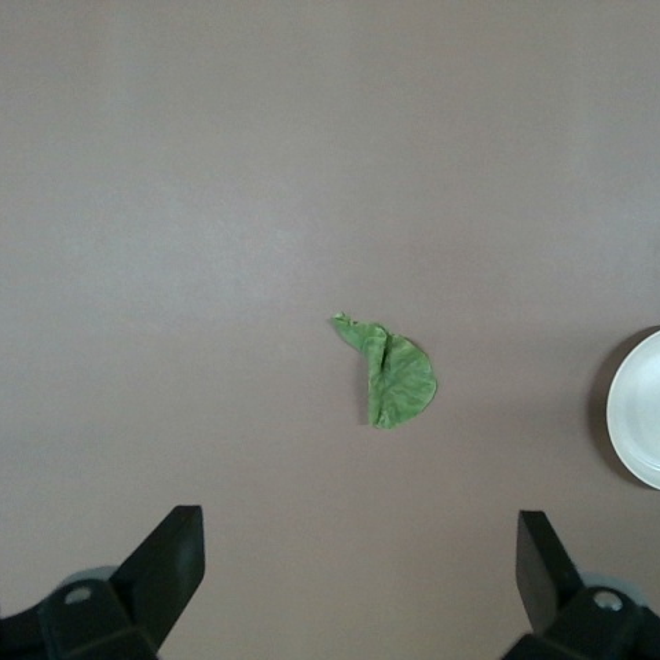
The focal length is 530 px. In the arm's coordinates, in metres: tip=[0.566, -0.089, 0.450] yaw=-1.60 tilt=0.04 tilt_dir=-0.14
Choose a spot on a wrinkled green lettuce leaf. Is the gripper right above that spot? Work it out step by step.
Wrinkled green lettuce leaf: pixel (400, 374)
Going straight down, the gripper lands at: (385, 371)
Offset right in the image ≈ 0.018 m
Offset up in the image ≈ -0.004 m
Image right, in the arm's axes = (cos(yaw), sin(yaw)) = (cos(-1.60), sin(-1.60)) = (-0.029, -1.000)
Image up, in the arm's axes = (-sin(yaw), cos(yaw)) = (1.000, -0.029)
Move = offset right · image right + offset up · image up = 0.018 · (-0.029, -1.000) + (-0.004) · (1.000, -0.029) = (-0.005, -0.018) m
Goal = tip + move = (0.566, -0.089) + (-0.005, -0.018) = (0.561, -0.107) m
Distance to move = √((-0.005)² + (-0.018)²) = 0.019 m
Lined up (within 0.02 m)? 0.019 < 0.02, so yes
